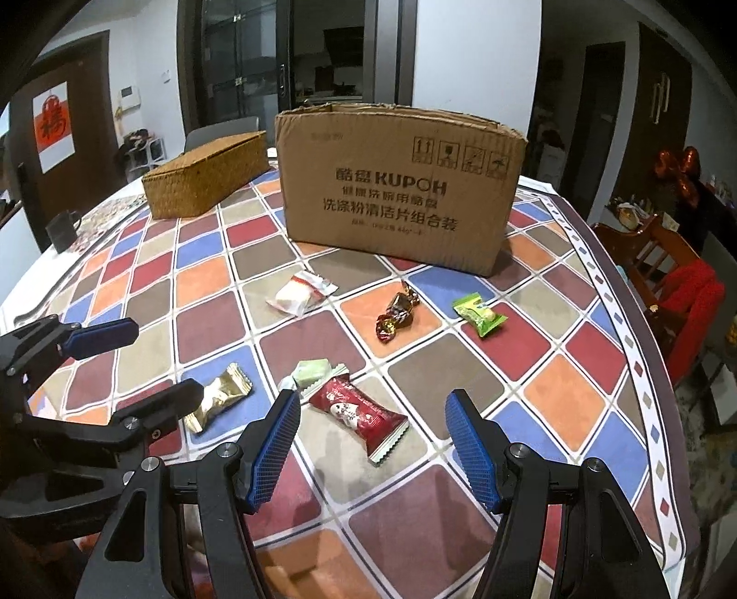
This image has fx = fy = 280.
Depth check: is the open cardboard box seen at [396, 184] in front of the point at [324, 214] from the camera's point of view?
yes

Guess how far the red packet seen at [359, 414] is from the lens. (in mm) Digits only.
160

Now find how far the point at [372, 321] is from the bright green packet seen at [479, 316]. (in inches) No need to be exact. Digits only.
4

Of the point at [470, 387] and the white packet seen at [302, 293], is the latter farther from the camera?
yes

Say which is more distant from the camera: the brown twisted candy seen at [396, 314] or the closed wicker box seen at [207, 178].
closed wicker box

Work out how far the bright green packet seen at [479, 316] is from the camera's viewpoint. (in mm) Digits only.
227

